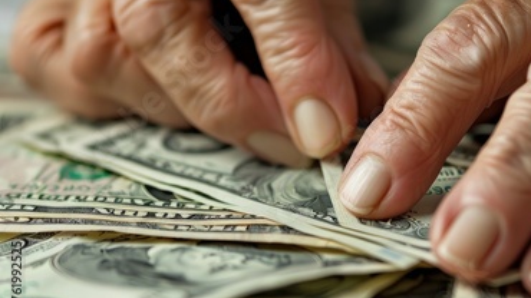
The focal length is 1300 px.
line length the us dollar bill near (226, 181) to the spot at pixel (259, 143) (centimeters): 1.7
depth order the us dollar bill near (226, 181) vs the spot at pixel (119, 282) - farther: us dollar bill near (226, 181)
the spot at pixel (330, 142) depth from viewpoint (centimeters): 33.9
